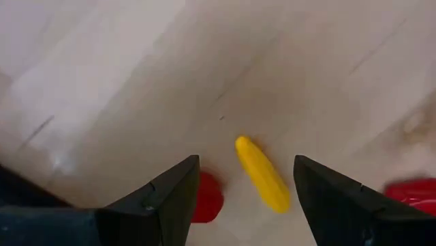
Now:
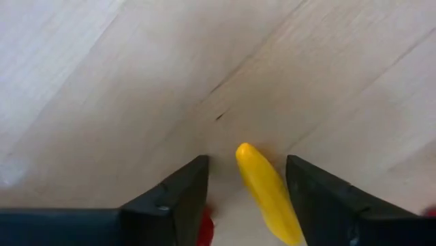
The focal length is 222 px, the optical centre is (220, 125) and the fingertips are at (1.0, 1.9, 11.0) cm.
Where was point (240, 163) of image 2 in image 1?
[238, 151]
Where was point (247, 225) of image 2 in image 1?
[248, 197]
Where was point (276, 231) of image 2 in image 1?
[268, 203]
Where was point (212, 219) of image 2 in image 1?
[221, 191]
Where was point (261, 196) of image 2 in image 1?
[255, 177]
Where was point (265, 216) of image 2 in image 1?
[260, 192]
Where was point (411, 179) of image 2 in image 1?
[371, 160]
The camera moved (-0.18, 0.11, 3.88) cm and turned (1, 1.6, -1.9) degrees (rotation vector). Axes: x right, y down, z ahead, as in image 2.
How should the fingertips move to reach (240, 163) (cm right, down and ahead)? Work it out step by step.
Same point in image 1: (238, 151)
Lens distortion: small, but the parallax is too slight for a reliable depth
Estimated depth: about 10.0 cm
Right of the camera = (x - centre x) * depth / focal length = (240 - 220) * 10.0 / 222 = 0.9 cm
Down from the camera = (y - centre y) * depth / focal length = (163 - 125) * 10.0 / 222 = 1.7 cm
From the fingertips = (right, down, depth) - fingertips = (0.9, 1.7, 10.0) - (1.0, 1.9, 11.0) = (-0.1, -0.2, -1.0) cm
Between the fingers? yes
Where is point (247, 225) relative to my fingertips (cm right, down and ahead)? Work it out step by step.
Same point in image 1: (248, 197)
Lens distortion: small
Without the rotation = (248, 197) rotated by (-1, -1.6, 1.9) degrees = (239, 202)
Parallax in y = 202 - 225 = -23 px
Pixels from centre = 202 - 125 = 77 px
Depth = (focal length * move down - pixels from centre * move ahead) / parallax = (222 * 0.11 - 77 * 3.88) / (-23) = (24.42 - 298.76) / (-23) = -274.34 / (-23) = 11.9 cm
Right of the camera = (x - centre x) * depth / focal length = (247 - 220) * 11.9 / 222 = 1.4 cm
Down from the camera = (y - centre y) * depth / focal length = (225 - 125) * 11.9 / 222 = 5.4 cm
From the fingertips = (right, down, depth) - fingertips = (1.4, 5.4, 11.9) - (1.0, 1.9, 11.0) = (0.4, 3.5, 0.9) cm
Between the fingers? no
